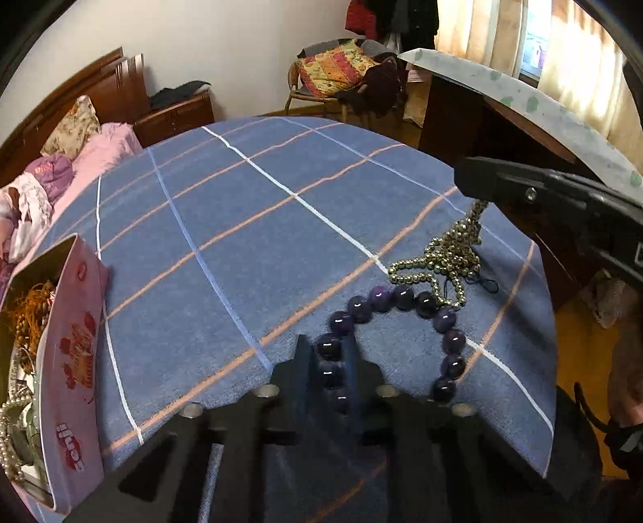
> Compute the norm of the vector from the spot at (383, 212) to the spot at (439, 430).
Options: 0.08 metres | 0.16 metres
0.16 metres
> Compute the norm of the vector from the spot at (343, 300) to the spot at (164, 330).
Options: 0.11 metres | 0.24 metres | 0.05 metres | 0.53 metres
0.11 metres
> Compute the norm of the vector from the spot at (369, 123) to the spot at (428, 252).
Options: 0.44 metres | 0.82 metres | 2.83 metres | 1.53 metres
1.53 metres
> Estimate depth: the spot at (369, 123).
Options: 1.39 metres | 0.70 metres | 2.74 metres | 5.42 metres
1.39 metres
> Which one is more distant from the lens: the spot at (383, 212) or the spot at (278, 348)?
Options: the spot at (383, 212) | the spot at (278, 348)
the spot at (383, 212)
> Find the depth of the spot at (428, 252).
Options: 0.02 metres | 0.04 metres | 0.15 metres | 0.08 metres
0.15 metres
